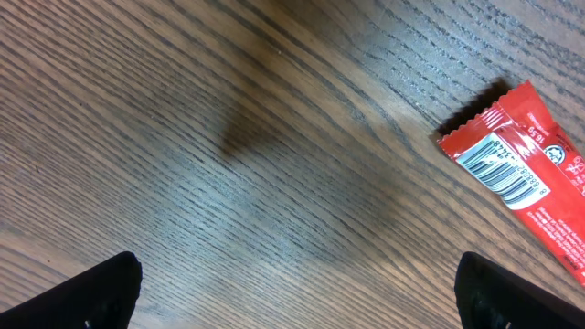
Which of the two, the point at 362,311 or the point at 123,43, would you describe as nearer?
the point at 123,43

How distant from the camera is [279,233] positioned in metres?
0.139

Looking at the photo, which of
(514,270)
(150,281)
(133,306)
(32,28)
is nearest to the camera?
(133,306)

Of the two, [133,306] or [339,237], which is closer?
[133,306]

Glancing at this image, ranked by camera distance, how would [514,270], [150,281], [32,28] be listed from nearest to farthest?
[32,28] < [514,270] < [150,281]

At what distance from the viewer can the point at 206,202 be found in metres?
0.136

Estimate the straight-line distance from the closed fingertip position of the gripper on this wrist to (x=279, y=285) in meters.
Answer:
0.062

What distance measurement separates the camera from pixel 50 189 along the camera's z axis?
0.141 metres

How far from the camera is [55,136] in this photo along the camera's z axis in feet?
0.427

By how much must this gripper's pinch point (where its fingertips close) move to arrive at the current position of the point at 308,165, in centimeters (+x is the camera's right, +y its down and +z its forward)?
(0.7, -3.3, 3.0)

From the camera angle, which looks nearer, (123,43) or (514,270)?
(123,43)

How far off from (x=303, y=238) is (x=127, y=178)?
0.279 ft

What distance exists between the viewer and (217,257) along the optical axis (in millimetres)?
148

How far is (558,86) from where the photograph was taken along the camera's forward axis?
10.5cm

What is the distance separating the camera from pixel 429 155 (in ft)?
0.390

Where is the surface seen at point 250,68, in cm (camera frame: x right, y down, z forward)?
(-1.6, -3.7, 11.2)

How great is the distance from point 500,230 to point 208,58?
142mm

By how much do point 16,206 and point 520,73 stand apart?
0.229 m

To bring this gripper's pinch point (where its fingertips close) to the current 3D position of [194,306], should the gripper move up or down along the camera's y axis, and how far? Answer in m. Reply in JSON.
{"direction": "down", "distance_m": 0.044}

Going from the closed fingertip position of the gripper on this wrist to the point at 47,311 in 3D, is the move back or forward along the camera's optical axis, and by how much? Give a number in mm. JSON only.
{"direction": "back", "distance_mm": 34}

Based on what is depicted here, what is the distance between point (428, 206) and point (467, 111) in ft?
0.137

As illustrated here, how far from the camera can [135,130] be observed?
0.126 meters

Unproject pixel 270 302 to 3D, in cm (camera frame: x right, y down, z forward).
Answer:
(-1.2, 7.2, 15.6)

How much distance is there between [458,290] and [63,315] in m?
0.102

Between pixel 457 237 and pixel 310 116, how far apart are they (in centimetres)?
8.5

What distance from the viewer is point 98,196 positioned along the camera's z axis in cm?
14.0

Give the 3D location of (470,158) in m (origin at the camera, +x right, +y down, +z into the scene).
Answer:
(0.066, -0.002, 0.110)
